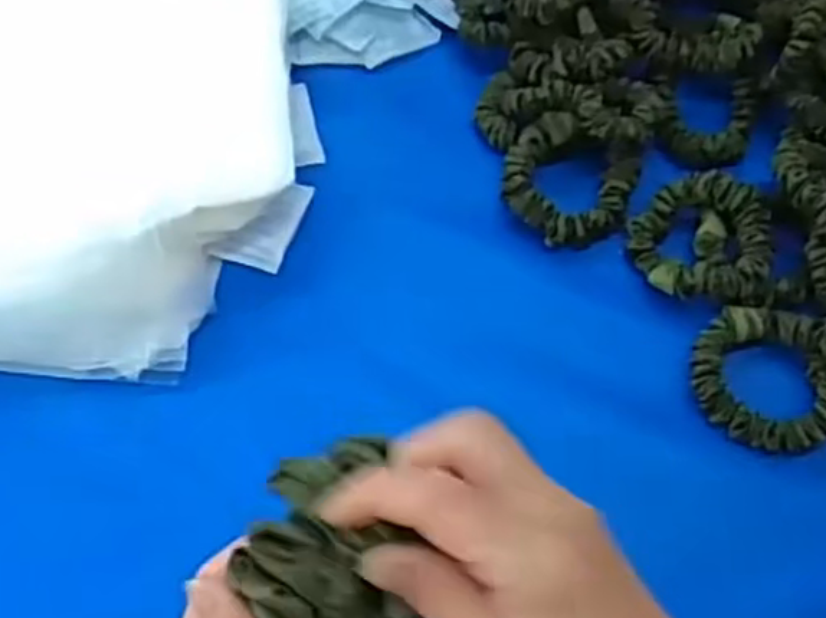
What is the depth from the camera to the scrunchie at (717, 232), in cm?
43.5
